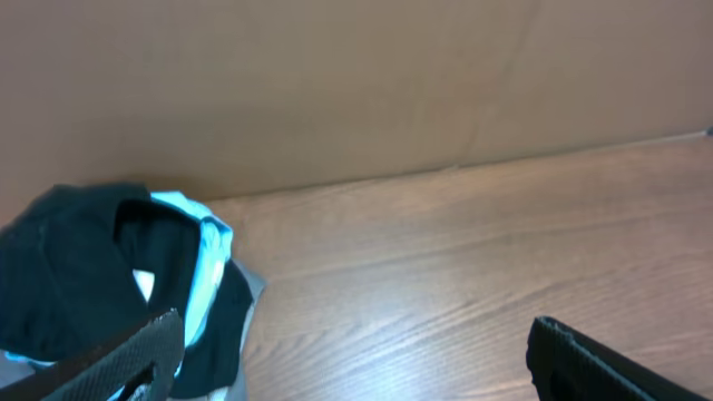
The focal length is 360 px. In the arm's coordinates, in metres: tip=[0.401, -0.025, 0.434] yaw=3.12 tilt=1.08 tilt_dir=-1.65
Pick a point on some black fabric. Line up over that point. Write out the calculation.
Black fabric: pixel (93, 233)
Spot straight below the gripper: below the image
Offset right in the image ≈ -0.231 m
Offset up in the image ≈ 0.144 m
Image right, in the arm's axes = (cos(yaw), sin(yaw)) = (cos(3.12), sin(3.12)) = (-1.000, 0.022)
Image up, in the arm's axes = (-sin(yaw), cos(yaw)) = (-0.022, -1.000)
Move = offset right × image right + offset up × image up = -0.231 × (-1.000, 0.022) + 0.144 × (-0.022, -1.000) = (0.228, -0.149) m
Goal = tip + move = (0.401, -0.025) + (0.228, -0.149) = (0.629, -0.174) m
Length of the move = √(0.228² + (-0.149)²) = 0.272 m
Lined up to begin with (within 0.02 m)? 0.272 ≥ 0.02, so no
